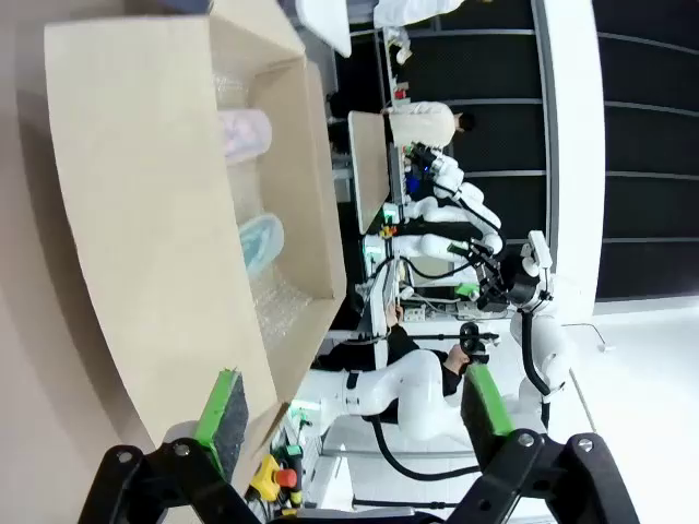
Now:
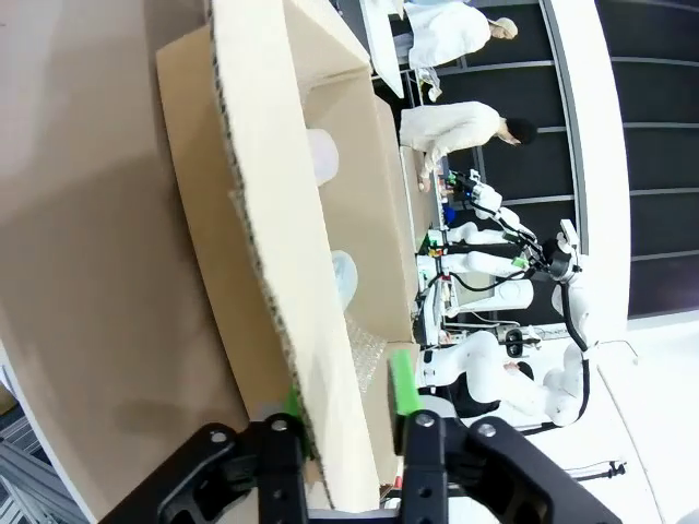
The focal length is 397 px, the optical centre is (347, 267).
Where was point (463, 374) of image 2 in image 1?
[395, 402]
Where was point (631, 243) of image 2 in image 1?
[604, 225]
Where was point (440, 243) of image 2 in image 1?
[396, 220]
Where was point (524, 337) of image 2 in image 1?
[481, 331]
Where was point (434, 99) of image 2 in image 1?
[402, 62]
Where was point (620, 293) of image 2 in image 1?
[589, 276]
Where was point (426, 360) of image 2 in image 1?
[349, 386]
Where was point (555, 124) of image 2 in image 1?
[531, 96]
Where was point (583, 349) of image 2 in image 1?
[544, 393]
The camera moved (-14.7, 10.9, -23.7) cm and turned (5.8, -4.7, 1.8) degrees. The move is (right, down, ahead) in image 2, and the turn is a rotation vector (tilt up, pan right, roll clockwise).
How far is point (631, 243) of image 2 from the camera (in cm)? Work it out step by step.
Same point in image 1: (604, 225)
Lens distortion: too large to triangulate
Depth: about 431.7 cm
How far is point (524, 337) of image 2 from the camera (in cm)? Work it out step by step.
Same point in image 1: (481, 331)
Lens distortion: too large to triangulate
Depth: about 217.0 cm
